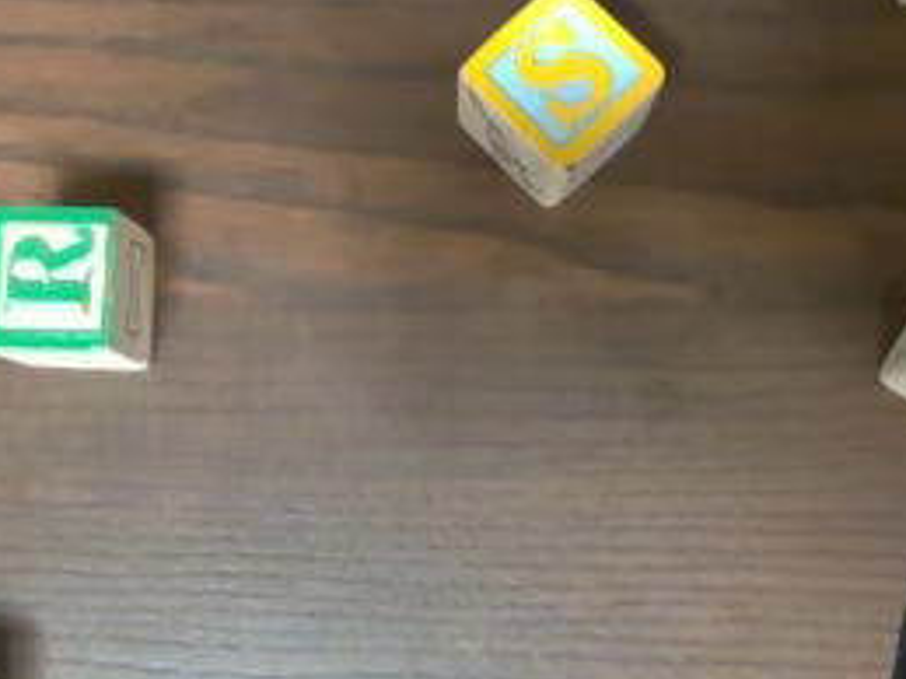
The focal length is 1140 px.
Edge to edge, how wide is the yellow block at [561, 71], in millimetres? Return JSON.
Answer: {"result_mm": 30}
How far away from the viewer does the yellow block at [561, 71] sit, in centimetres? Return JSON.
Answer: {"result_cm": 22.5}
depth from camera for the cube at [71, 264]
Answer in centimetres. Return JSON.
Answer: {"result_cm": 23.2}
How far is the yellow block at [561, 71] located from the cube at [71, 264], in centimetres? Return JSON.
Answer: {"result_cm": 10.6}
